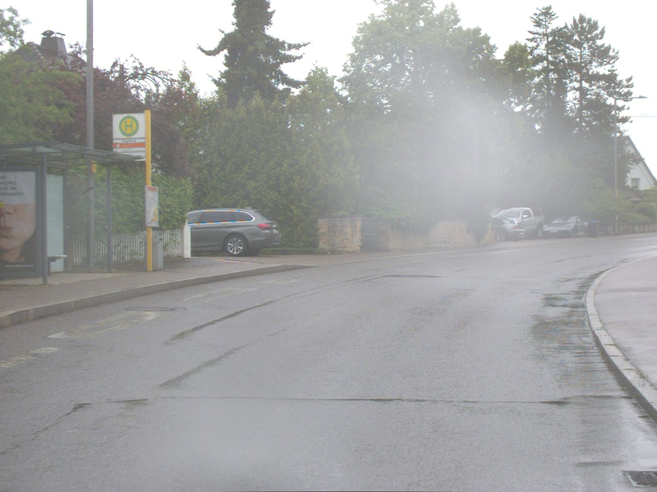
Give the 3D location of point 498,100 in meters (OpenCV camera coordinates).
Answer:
(6.38, -5.43, 52.83)

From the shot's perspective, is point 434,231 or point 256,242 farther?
point 434,231

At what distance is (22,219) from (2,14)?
11.4 feet

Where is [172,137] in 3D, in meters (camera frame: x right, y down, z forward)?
(-3.81, -2.63, 34.31)

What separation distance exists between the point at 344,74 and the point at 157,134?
28.2 m

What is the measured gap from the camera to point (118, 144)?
3180 cm

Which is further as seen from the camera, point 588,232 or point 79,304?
point 588,232

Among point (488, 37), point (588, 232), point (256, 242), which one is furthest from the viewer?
point (588, 232)

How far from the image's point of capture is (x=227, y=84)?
5453cm

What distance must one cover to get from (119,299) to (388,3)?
36.6 metres

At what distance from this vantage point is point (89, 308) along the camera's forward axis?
816 inches

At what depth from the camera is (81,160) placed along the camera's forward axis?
94.4 ft

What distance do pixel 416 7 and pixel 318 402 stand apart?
43463 millimetres

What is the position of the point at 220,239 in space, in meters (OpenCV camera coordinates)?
(-3.22, -0.20, 42.09)

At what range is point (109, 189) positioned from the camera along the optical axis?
30.4 meters

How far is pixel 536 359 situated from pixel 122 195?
17.9 metres

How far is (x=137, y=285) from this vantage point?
23731 mm

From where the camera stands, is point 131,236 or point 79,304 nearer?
point 79,304

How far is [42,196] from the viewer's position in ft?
79.1

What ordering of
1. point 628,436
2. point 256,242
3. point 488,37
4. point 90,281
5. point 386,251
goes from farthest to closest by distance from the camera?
point 488,37 > point 386,251 > point 256,242 > point 90,281 > point 628,436

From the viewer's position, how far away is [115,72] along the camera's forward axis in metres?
33.7

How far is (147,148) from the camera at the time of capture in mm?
29589

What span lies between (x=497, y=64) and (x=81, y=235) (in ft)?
91.0
